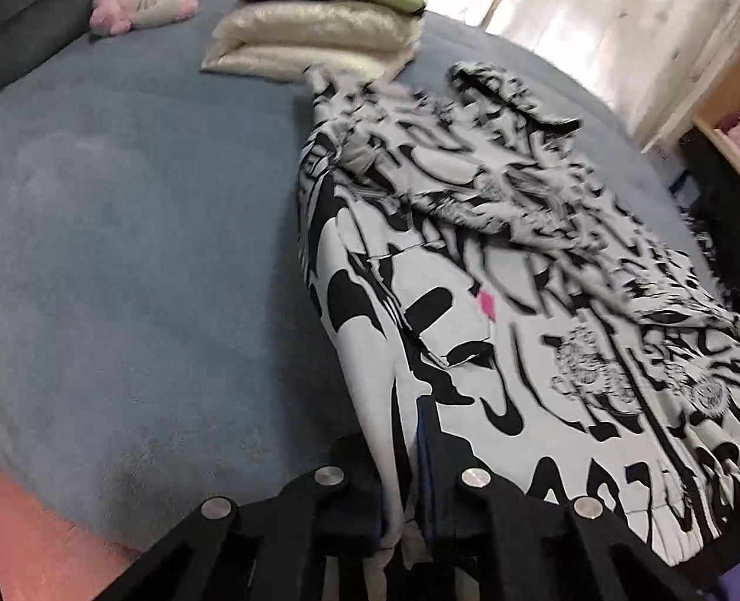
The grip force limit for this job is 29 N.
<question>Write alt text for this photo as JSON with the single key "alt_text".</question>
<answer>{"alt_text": "A black gripper pinches the edge of a black-and-white patterned garment lying on a blue-grey padded surface."}</answer>
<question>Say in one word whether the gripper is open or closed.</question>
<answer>Closed</answer>
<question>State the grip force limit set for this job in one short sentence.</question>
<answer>The grip force limit is 29 N.</answer>
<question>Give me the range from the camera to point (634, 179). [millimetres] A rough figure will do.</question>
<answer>Approx. 669mm.</answer>
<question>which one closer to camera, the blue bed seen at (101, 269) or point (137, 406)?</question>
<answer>Point (137, 406).</answer>
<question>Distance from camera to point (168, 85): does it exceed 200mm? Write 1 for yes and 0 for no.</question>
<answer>1</answer>
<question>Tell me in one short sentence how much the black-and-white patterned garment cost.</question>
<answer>I can't tell the garment's price from the photo.</answer>
